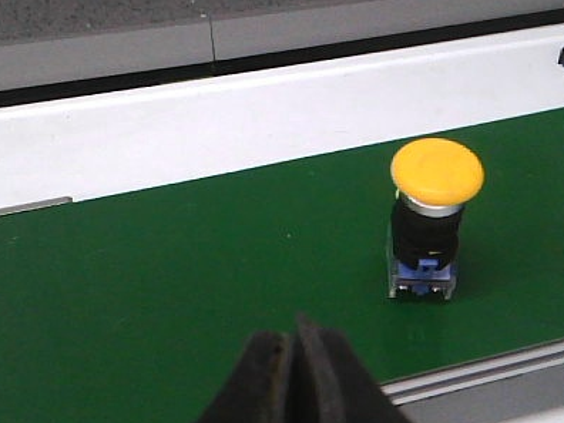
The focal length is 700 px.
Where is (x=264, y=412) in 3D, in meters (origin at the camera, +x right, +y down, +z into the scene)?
(-0.002, 0.025, 0.087)

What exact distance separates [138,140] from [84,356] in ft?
0.752

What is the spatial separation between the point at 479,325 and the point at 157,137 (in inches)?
11.30

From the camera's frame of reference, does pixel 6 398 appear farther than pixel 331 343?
Yes

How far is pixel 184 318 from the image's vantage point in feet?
1.082

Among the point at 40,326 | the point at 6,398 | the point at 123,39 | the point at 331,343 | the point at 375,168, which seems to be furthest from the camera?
the point at 123,39

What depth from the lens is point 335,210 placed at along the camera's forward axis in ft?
1.225

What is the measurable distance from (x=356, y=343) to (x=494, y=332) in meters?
0.064

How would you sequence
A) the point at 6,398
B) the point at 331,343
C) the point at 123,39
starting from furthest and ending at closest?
the point at 123,39 → the point at 6,398 → the point at 331,343

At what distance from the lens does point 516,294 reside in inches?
13.09

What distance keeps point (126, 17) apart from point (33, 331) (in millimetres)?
271

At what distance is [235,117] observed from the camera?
530mm

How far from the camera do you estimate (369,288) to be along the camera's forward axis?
338mm

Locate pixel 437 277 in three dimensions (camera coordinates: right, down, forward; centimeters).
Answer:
(7.0, 2.9, 31.3)

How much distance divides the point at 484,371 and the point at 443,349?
0.070 feet

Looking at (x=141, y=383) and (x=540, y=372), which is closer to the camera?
(x=141, y=383)

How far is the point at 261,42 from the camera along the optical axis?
0.561m

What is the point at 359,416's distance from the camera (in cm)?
8.6

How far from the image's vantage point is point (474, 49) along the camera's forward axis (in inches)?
22.92

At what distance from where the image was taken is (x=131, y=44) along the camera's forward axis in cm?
53.5

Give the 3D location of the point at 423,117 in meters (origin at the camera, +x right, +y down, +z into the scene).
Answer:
(0.107, -0.071, 0.525)

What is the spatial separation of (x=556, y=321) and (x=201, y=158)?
0.271m

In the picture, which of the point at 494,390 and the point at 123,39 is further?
the point at 123,39
